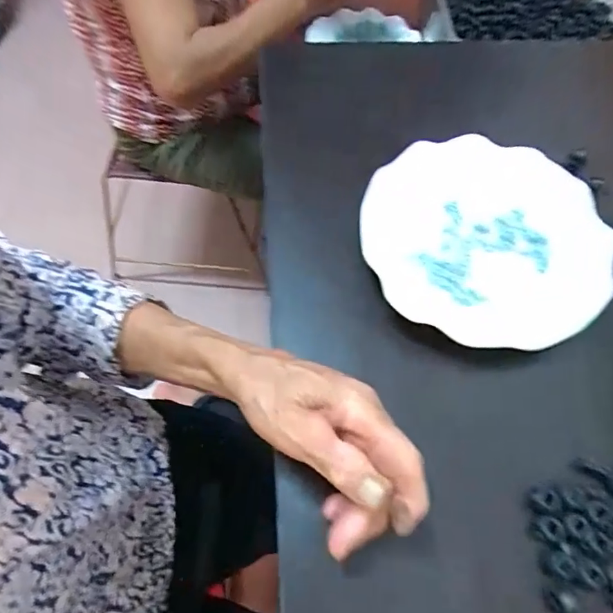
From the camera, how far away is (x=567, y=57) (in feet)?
1.633

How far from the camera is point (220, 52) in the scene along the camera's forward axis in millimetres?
586

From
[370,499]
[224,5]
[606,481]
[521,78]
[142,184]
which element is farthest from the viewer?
[142,184]

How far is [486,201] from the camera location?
0.396 metres

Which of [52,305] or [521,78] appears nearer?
[52,305]

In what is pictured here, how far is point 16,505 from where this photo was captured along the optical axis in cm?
23.5

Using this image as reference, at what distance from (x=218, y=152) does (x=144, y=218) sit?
9.72 inches

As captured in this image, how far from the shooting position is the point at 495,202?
1.310 feet

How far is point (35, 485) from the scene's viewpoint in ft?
0.832

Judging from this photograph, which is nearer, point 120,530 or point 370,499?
point 370,499

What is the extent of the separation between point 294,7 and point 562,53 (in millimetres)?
349

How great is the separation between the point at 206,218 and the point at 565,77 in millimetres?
650

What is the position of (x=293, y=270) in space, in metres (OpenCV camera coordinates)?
(-0.028, -0.077, 1.028)

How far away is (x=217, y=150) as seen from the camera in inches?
32.68

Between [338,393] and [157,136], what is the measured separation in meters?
0.692

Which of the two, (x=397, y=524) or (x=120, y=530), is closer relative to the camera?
(x=397, y=524)

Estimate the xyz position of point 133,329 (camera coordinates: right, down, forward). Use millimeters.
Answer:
(-122, 17, 336)

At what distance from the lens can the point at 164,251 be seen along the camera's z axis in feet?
3.412

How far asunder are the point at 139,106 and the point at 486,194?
1.975 ft

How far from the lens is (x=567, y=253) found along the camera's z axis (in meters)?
0.375

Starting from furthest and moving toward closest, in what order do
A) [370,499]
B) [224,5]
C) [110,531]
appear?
[224,5] → [110,531] → [370,499]

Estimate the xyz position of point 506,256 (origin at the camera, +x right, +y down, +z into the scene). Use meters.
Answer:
(0.156, -0.039, 0.373)

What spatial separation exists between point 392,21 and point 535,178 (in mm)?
525
